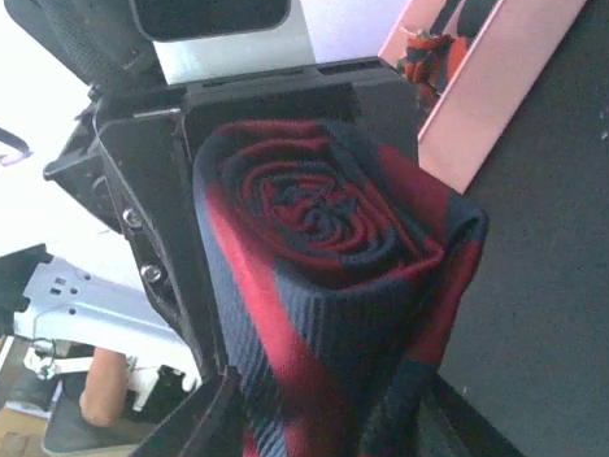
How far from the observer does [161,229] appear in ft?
0.449

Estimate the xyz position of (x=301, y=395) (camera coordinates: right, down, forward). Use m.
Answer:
(0.000, 0.027, 0.084)

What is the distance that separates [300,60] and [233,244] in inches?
4.06

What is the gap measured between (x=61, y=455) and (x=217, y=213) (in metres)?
1.897

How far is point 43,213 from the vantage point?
1.091 ft

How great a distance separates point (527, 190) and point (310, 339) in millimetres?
416

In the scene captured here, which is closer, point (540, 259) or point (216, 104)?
point (216, 104)

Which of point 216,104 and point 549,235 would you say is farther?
point 549,235

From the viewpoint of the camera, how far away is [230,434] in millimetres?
89

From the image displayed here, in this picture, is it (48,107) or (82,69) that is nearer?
(82,69)

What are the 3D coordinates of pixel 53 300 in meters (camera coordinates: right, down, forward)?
(-0.214, 0.062, 0.435)

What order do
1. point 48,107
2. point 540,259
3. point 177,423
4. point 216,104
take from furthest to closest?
1. point 48,107
2. point 540,259
3. point 216,104
4. point 177,423

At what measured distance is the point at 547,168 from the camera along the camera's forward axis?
17.06 inches

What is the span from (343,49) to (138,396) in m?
1.255

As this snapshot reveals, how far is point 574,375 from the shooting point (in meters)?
0.335

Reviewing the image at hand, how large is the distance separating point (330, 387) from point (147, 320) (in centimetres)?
40.8

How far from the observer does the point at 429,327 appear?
85 millimetres

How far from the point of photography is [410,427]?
0.284 ft

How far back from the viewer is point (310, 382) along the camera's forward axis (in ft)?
0.273

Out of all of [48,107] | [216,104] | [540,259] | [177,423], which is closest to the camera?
[177,423]

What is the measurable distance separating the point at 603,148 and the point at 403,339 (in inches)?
14.87

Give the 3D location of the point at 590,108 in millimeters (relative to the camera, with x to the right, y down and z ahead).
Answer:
(237, -100, 414)

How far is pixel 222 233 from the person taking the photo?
0.296 feet
